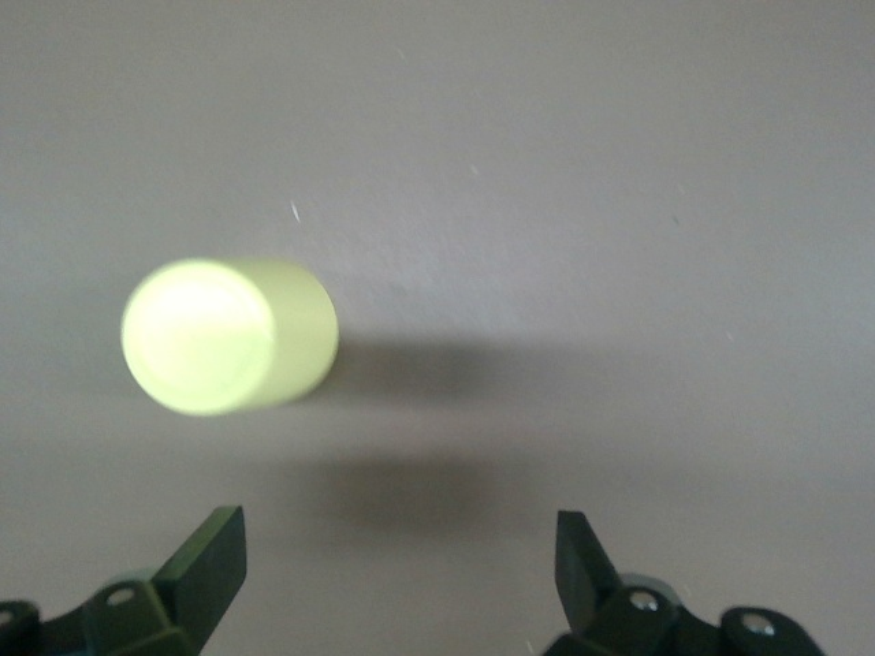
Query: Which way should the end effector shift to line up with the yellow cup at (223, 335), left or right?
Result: left
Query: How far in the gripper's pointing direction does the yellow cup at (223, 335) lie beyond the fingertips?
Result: about 32 millimetres
